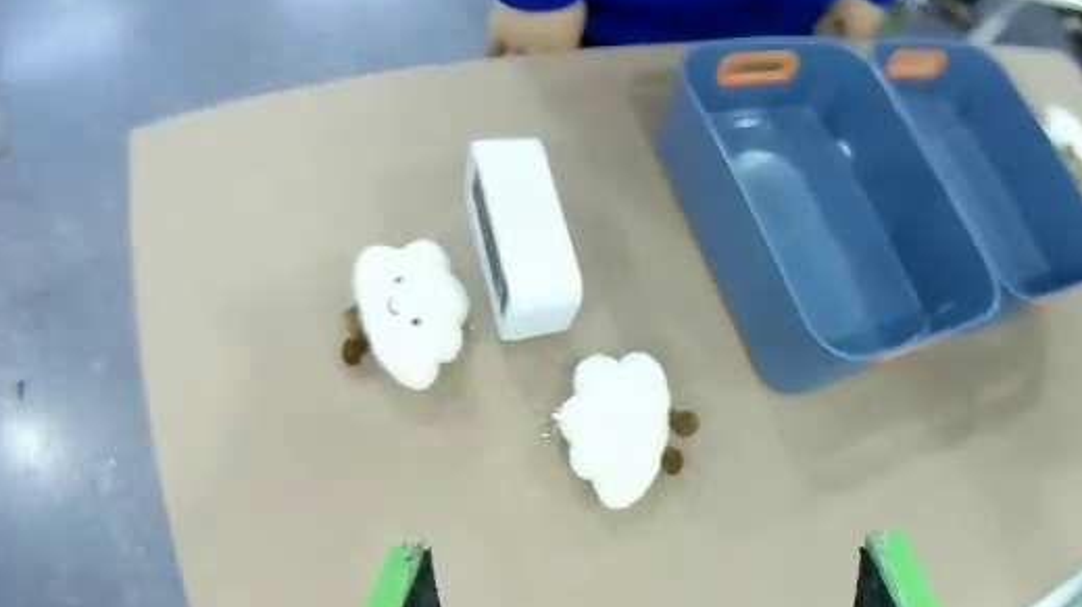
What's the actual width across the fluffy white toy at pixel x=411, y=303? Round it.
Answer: 7 cm
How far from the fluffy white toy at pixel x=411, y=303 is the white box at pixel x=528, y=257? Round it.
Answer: 8 cm
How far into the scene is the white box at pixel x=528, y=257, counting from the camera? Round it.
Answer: 47 cm
